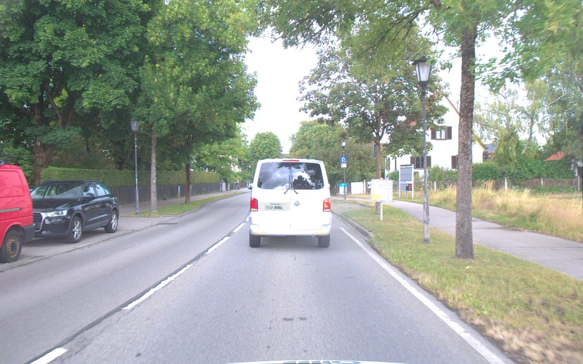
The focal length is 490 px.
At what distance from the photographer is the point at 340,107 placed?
17944mm

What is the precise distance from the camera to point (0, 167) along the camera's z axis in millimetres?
9577

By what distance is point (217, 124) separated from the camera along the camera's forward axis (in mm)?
26057

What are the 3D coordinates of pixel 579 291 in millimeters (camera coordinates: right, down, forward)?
(3871, 1467, 6697)

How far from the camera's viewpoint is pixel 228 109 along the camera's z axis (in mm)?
23426

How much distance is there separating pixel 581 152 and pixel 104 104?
35.7m

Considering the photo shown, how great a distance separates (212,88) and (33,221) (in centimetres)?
1339

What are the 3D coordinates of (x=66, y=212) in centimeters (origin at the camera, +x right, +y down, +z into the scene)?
(-578, 81, 1235)

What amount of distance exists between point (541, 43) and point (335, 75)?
49.7 feet

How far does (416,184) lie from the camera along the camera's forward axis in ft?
135

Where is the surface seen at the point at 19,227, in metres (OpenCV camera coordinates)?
(-5.71, 0.96, 10.11)

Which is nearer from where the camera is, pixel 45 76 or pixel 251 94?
pixel 45 76

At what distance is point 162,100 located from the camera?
65.0 feet

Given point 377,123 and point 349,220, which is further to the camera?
point 377,123

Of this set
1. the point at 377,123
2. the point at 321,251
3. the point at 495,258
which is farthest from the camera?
the point at 377,123

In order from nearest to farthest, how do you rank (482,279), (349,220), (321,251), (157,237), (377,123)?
1. (482,279)
2. (321,251)
3. (157,237)
4. (349,220)
5. (377,123)

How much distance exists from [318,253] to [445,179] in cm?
3323

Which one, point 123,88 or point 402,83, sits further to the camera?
point 123,88

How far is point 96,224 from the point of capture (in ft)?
45.5

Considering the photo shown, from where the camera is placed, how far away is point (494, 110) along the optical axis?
39.6 m

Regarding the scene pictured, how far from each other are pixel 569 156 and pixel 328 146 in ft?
65.8

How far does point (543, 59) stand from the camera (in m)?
5.81

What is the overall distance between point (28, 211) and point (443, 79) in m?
15.0
